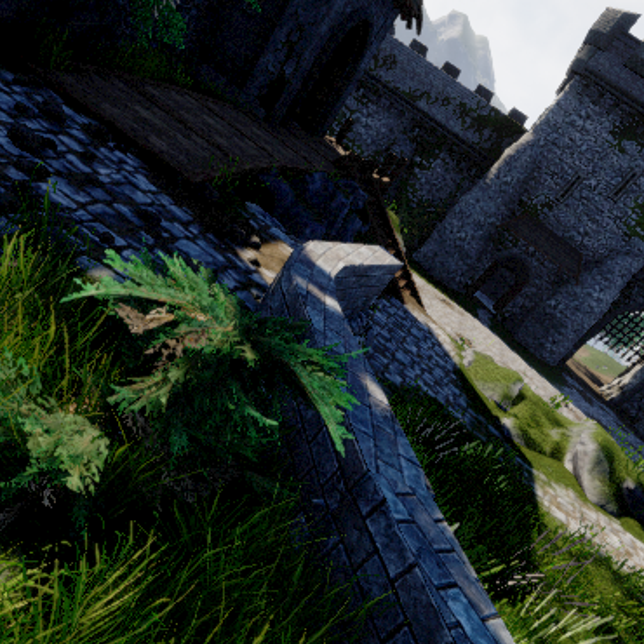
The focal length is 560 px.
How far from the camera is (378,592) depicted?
262 cm

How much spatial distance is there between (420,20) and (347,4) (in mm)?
4936

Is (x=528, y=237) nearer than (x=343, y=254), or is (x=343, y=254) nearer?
(x=343, y=254)

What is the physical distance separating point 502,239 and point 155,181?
36762 mm

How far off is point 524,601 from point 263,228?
6240 millimetres

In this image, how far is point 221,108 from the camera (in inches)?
563

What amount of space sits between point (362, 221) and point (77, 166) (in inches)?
449

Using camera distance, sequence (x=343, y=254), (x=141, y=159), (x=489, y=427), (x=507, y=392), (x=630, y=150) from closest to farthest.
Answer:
(x=343, y=254)
(x=141, y=159)
(x=489, y=427)
(x=507, y=392)
(x=630, y=150)

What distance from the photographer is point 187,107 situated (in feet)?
38.6

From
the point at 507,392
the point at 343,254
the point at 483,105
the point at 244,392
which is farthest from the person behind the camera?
the point at 483,105

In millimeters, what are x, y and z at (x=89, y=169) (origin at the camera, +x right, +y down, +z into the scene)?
(-2488, -1591, 5888)

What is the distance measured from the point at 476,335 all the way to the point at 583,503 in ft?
64.4

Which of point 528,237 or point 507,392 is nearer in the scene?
point 507,392

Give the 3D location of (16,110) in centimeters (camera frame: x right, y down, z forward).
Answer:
(-334, -227, 600)

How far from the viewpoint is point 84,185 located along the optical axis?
5479 millimetres

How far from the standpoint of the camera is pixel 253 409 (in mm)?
2292

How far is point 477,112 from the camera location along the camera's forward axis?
42.3 metres

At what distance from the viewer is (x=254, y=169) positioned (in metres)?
10.8

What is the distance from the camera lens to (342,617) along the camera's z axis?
273cm

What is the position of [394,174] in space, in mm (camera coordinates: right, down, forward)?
(2959, -6319, 26859)

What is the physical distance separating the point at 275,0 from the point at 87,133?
11.9 m

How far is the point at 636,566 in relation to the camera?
37.7 feet

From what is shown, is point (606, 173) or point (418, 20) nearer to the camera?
point (418, 20)
